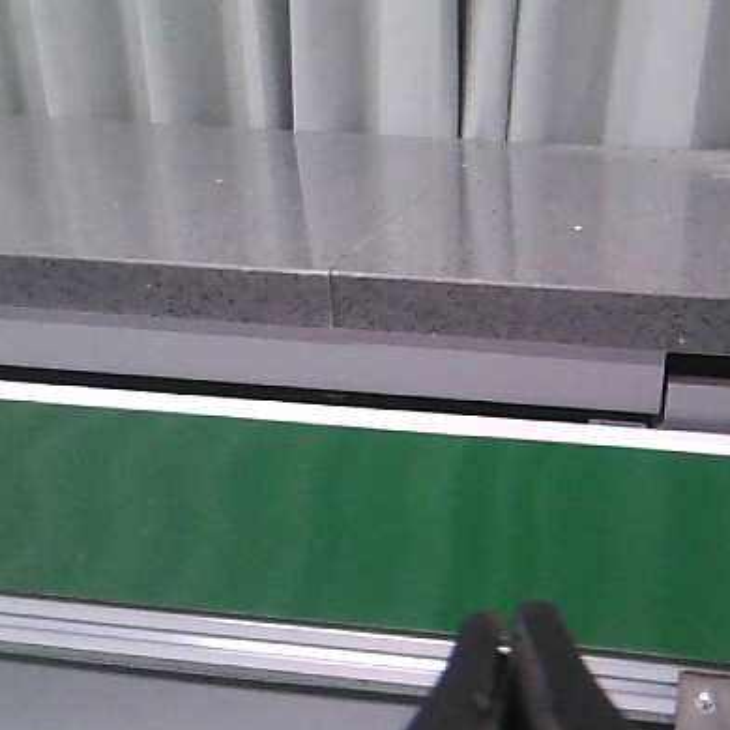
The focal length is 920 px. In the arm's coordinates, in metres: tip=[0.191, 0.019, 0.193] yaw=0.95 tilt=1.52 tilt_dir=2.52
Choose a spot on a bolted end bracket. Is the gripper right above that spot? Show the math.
Bolted end bracket: pixel (729, 719)
Spot straight below the gripper: below the image
Error right in the image ≈ 0.073 m
Error up in the image ≈ 0.143 m
Image right, in the arm's axes = (cos(yaw), sin(yaw)) = (cos(0.95), sin(0.95)) = (0.582, 0.813)
Image up, in the arm's axes = (-sin(yaw), cos(yaw)) = (-0.813, 0.582)
Move = error right * image right + error up * image up = 0.073 * (0.582, 0.813) + 0.143 * (-0.813, 0.582) = (-0.074, 0.143) m
New position = tip + move = (0.191, 0.019) + (-0.074, 0.143) = (0.117, 0.162) m
Distance to move = sqrt((-0.074)^2 + 0.143^2) = 0.161 m
Lined up (within 0.02 m)? 0.161 >= 0.02, so no
